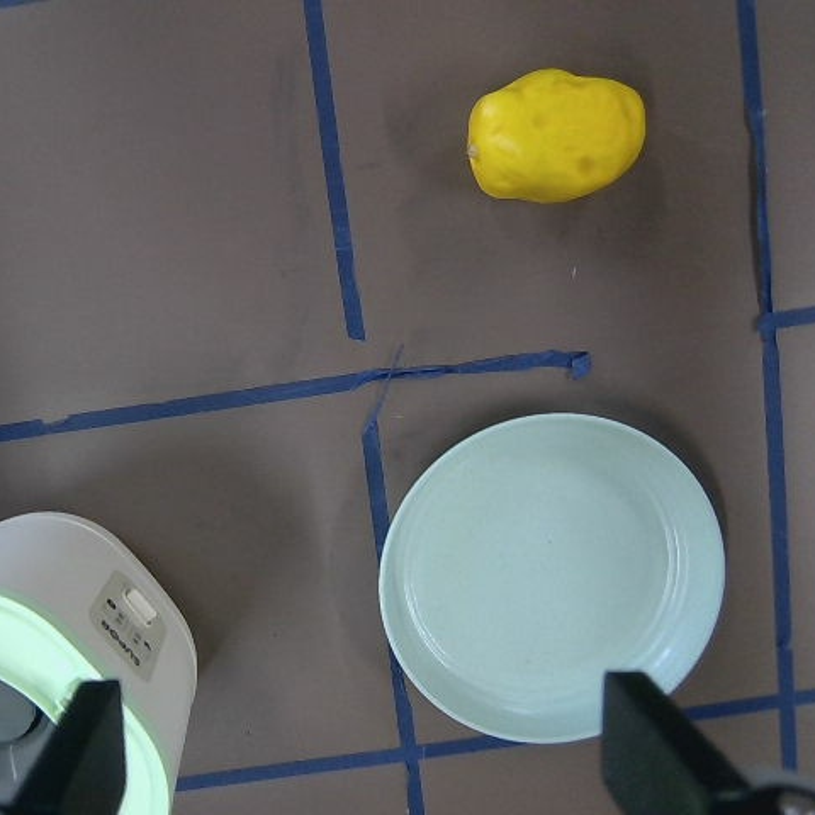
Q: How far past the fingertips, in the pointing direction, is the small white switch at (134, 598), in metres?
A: Approximately 0.238 m.
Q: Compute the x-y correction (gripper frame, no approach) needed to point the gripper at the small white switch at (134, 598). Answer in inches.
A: Move 3.8 in left and 2.4 in down.
